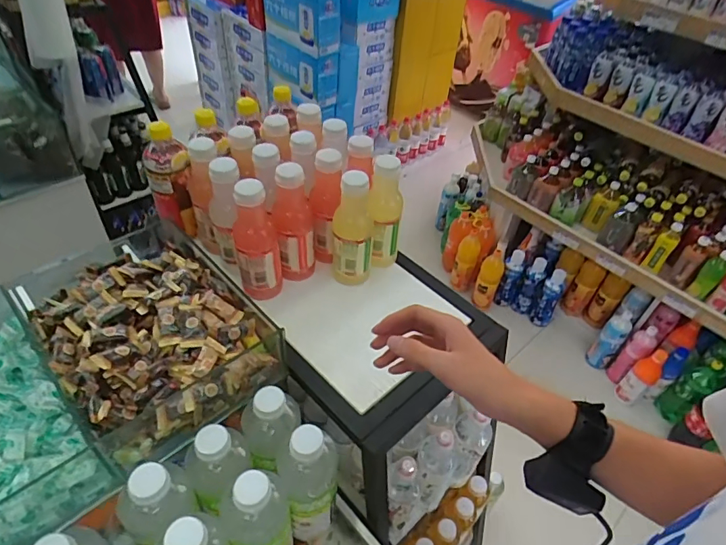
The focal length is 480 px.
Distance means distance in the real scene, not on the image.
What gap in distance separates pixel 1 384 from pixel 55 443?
0.126 metres

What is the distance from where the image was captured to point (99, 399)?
591 mm

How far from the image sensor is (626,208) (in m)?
1.560

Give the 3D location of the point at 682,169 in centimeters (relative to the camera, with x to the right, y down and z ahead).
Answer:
(104.8, -33.7, 153.1)

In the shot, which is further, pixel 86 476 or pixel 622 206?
pixel 622 206

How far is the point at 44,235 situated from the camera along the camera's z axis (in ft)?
5.752

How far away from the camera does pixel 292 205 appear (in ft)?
2.342

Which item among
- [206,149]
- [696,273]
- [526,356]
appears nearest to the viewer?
[206,149]

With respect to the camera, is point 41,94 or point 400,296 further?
point 41,94

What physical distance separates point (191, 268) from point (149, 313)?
0.094 metres

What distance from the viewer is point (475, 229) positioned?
1.930 meters

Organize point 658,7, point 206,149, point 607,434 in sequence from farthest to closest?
point 658,7 > point 206,149 > point 607,434

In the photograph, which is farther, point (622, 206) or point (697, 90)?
point (622, 206)

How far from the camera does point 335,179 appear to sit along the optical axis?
77.6cm

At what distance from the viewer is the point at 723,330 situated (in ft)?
4.736

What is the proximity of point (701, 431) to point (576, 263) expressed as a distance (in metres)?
0.694

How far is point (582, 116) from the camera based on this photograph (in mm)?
1679

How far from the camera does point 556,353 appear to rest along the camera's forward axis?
1952 millimetres

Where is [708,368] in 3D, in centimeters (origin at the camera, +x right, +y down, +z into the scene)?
(114.5, 31.9, 154.5)

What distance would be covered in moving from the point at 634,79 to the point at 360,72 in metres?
1.422

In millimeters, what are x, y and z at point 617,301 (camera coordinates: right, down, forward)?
(974, 112, 1794)

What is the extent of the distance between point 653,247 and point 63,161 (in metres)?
1.988

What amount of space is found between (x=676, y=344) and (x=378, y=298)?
4.696ft
